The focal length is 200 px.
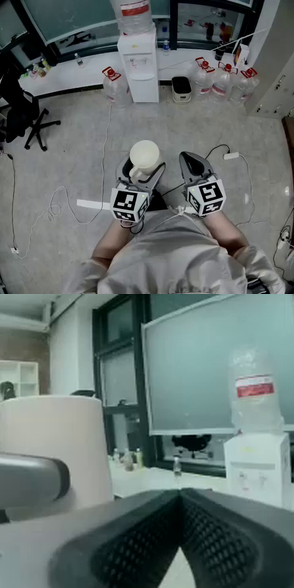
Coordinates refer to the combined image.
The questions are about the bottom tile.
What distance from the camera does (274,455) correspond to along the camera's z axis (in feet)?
2.815

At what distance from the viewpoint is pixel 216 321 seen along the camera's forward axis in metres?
1.473

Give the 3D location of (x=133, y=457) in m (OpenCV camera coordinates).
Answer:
(-0.152, 0.184, 2.353)

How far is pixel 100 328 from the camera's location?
263.9cm

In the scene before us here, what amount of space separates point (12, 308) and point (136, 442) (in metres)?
2.937

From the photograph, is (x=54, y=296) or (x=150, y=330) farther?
(x=54, y=296)

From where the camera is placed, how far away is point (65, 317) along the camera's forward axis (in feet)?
8.820

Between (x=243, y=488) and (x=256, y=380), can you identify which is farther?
(x=243, y=488)

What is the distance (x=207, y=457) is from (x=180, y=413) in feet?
1.624

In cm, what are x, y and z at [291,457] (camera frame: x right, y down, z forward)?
(111.0, 17.6, 138.4)

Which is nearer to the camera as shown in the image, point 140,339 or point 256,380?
point 256,380

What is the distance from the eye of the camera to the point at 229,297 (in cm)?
132.7

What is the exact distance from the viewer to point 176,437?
213.8cm

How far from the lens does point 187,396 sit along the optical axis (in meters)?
1.854

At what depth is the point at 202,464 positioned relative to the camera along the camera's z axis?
78.22 inches

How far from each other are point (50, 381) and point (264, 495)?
3432 millimetres

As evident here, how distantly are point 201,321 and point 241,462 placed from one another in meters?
1.315
